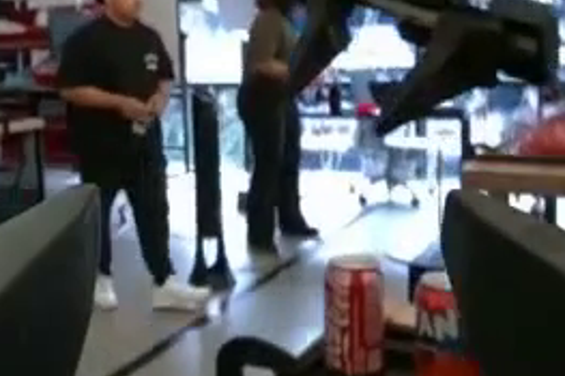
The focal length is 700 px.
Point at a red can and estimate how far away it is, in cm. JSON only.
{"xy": [355, 284], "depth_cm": 74.5}
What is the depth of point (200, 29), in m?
5.589
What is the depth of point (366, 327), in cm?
75.3
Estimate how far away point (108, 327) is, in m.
3.219
